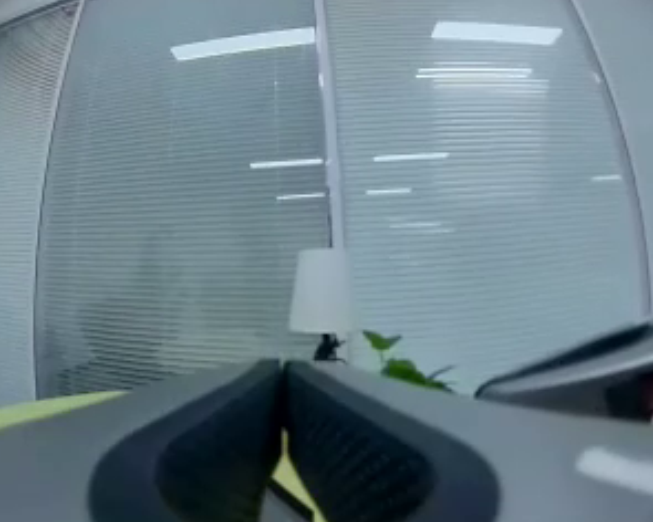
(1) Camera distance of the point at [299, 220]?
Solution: 989 mm
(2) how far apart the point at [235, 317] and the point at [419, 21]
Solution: 1202 mm
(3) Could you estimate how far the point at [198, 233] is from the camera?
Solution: 990 mm
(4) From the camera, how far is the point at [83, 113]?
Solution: 994 mm
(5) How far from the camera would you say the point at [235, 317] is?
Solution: 984 mm
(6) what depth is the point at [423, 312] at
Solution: 985 mm
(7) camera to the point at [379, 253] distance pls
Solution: 987 mm
